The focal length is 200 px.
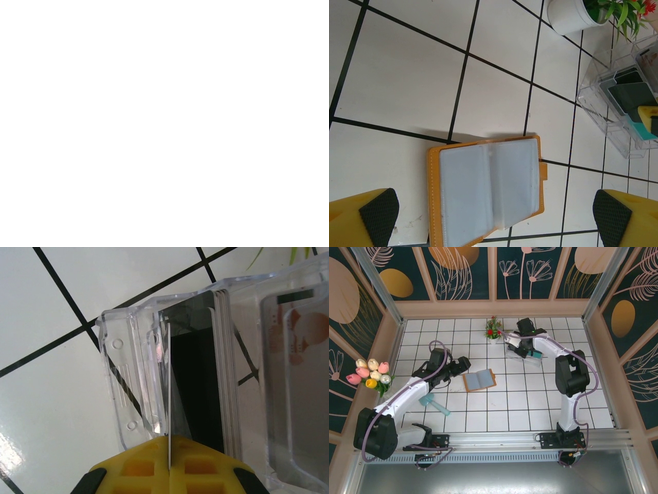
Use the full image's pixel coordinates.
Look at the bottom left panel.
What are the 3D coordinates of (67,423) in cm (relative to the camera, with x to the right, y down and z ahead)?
(-6.8, 3.6, 14.2)

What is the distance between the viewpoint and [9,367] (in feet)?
0.423

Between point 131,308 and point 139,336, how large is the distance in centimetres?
2.0

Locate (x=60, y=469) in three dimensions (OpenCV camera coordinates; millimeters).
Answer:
(-74, 70, 145)

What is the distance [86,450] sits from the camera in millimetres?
148

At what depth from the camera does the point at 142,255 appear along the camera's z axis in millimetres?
141

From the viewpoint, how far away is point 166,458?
0.227ft

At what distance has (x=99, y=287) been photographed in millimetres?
137

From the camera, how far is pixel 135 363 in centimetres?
14.7

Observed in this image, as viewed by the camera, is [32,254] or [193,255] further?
[193,255]

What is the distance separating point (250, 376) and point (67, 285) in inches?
6.07

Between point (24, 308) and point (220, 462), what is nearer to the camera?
point (220, 462)

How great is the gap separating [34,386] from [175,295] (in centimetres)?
11.6

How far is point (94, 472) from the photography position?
0.062m

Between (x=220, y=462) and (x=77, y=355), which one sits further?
(x=77, y=355)

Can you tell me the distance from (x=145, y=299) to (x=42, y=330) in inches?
2.82

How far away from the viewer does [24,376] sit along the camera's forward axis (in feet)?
0.432
